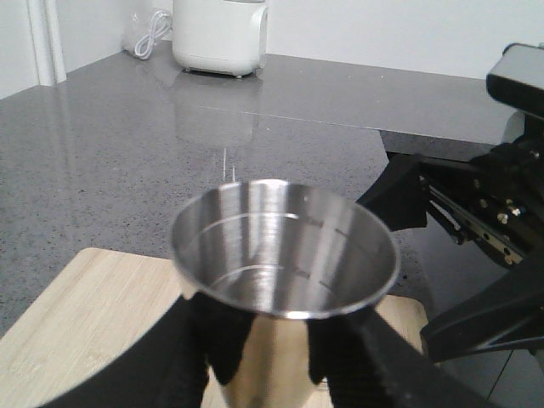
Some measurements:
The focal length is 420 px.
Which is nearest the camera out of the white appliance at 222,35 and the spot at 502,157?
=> spot at 502,157
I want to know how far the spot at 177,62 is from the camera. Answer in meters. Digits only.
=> 1.017
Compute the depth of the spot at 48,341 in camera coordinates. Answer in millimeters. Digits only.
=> 258
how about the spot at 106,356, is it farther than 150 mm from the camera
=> Yes.
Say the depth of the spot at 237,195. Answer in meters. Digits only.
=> 0.103
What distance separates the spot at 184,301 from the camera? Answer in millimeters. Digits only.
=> 95
